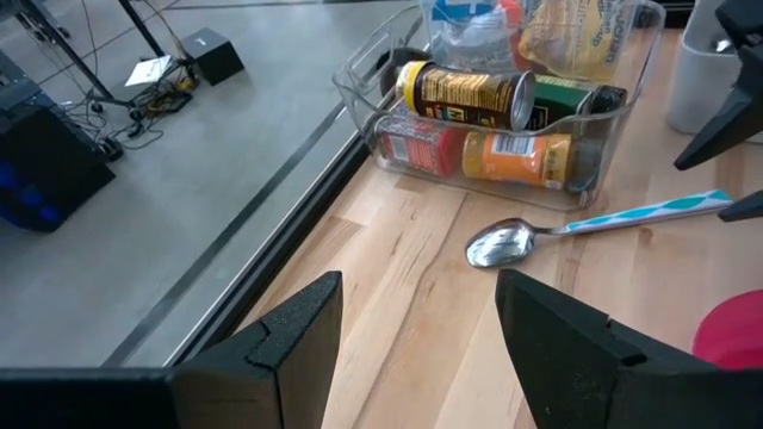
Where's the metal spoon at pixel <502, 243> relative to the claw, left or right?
right
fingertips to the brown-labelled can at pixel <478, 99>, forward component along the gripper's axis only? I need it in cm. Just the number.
24.0
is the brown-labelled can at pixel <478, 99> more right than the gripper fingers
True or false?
true
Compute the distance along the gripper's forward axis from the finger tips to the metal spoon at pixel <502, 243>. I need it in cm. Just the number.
19.6
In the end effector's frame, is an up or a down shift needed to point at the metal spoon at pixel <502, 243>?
down
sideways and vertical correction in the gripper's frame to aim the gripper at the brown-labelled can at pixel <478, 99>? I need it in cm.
right by 6.7, then up by 3.9
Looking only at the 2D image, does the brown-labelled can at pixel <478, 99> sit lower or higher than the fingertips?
higher
